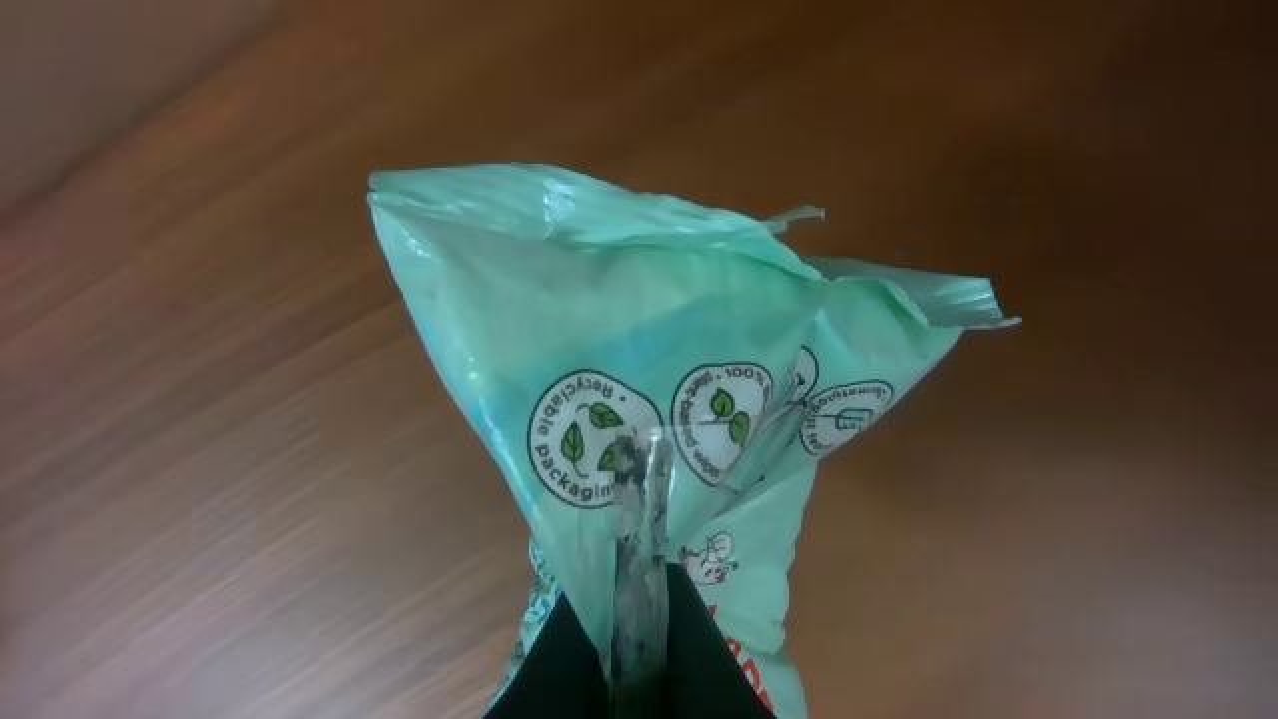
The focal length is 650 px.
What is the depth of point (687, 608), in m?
0.08
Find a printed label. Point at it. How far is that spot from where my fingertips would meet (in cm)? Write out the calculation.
Where the fingertips would meet: at (631, 595), depth ≈ 9.5 cm
Printed label: at (588, 406), depth ≈ 8.3 cm
Ahead = object depth − fingertip depth = 8.3 − 9.5 = -1.2 cm
Right of the fingertips ≈ -0.5 cm
Down from the fingertips ≈ -2.9 cm
Distance = √(ahead² + right² + down²) = √((-1.2)² + (-0.5)² + (-2.9)²) = 3.2 cm
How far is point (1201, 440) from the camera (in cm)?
21.4
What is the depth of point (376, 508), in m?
0.23
